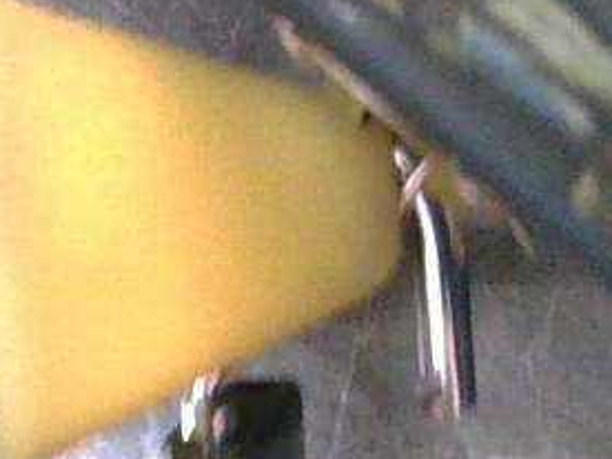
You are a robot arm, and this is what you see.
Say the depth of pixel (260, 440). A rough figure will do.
~8 cm.
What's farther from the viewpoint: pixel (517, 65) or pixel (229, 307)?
Pixel (229, 307).
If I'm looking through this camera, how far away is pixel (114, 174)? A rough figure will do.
~6 cm.
